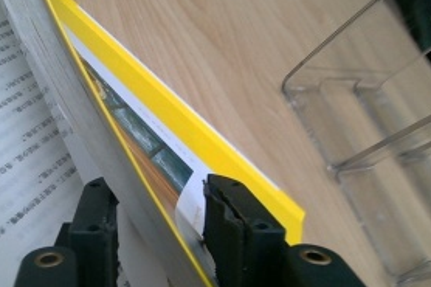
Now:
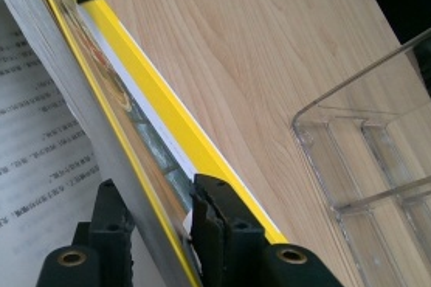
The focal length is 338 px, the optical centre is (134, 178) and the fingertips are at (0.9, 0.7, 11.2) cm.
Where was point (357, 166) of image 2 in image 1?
[353, 127]
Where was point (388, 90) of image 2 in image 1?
[375, 46]
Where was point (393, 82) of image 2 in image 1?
[378, 36]
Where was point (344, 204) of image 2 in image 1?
[341, 161]
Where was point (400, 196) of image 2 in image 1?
[400, 154]
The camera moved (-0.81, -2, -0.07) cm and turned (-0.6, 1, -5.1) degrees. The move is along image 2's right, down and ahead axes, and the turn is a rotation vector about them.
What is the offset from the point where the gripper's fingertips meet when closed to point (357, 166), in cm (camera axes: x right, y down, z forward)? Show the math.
Match in image 1: (353, 127)
Lens distortion: small
Corrected for the turn = (353, 127) rotated by (0.6, -1, 5.1) degrees = (349, 143)
Shift in y = 143 - 166 = -23 px
Pixels from centre = 143 - 178 = -35 px
Depth = (focal length · move down - pixels from centre · move ahead) / shift = (338 · (-2) - (-35) · (-0.07)) / (-23) = (-676 - 2.45) / (-23) = -678.45 / (-23) = 29.5 cm
Right of the camera = (x - centre x) · depth / focal length = (357 - 134) · 29.5 / 338 = 19.5 cm
Down from the camera = (y - centre y) · depth / focal length = (166 - 178) · 29.5 / 338 = -1.0 cm
From the fingertips = (right, down, depth) - fingertips = (19.5, -1.0, 29.5) - (0.9, 0.7, 11.2) = (18.6, -1.7, 18.3) cm
Between the fingers? no
